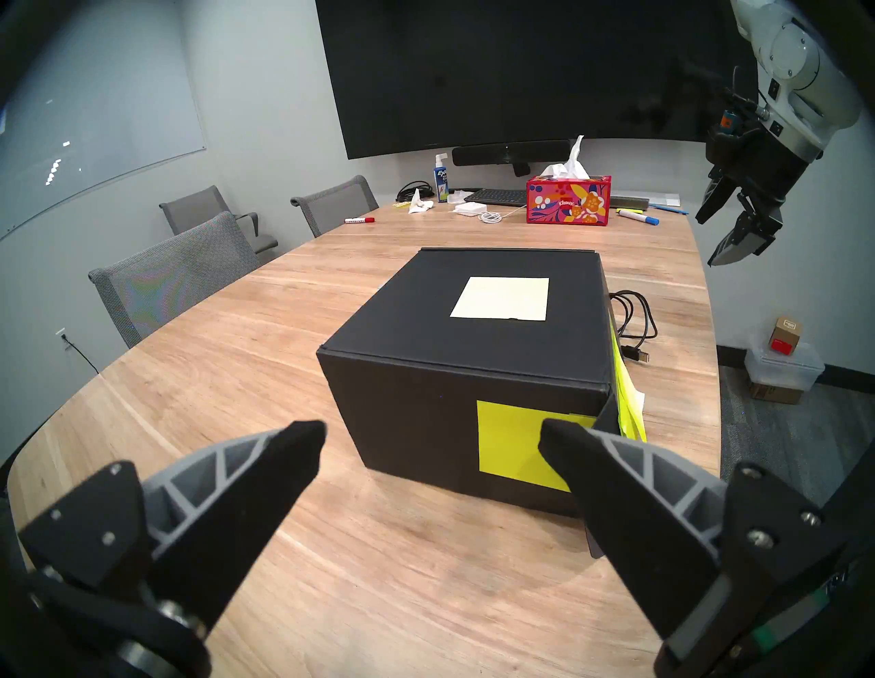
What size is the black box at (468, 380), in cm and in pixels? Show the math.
True span ≈ 20.8 cm
Endpoints: (327, 379), (615, 382)
Apparent span = √((615 − 327)² + (382 − 379)²) = 288 px
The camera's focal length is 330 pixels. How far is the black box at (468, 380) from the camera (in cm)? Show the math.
Depth = focal length × true span ÷ apparent span = 330 × 20.8 ÷ 288 = 23.8 cm
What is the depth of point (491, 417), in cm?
22.8
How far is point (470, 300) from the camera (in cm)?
29.0
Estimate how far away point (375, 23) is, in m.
1.14
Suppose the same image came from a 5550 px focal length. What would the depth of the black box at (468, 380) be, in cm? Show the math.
Depth = focal length × true span ÷ apparent span = 5550 × 20.8 ÷ 288 = 400.8 cm
